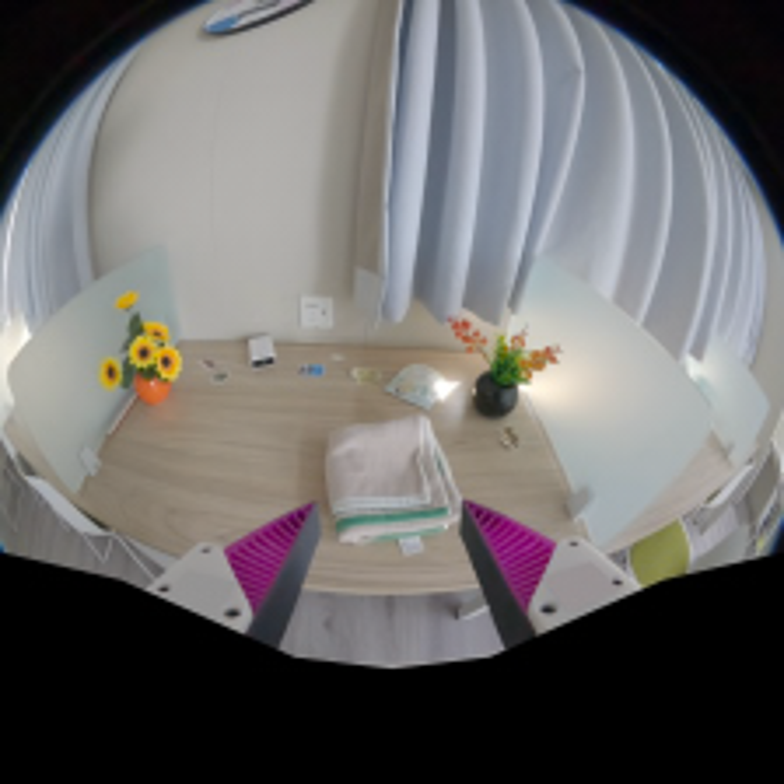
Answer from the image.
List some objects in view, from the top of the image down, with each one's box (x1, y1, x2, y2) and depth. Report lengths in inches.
- frosted glass divider: [522, 262, 710, 550], 15.0 in
- white wall socket: [301, 298, 332, 329], 30.0 in
- yellow sunflower: [144, 322, 168, 343], 19.7 in
- small white box: [248, 332, 276, 368], 28.5 in
- yellow sunflower: [130, 336, 158, 368], 17.6 in
- yellow sunflower: [158, 346, 182, 382], 19.8 in
- black flower vase: [472, 371, 518, 416], 24.1 in
- orange flower pot: [133, 374, 172, 406], 20.8 in
- folded white towel: [326, 413, 462, 542], 17.5 in

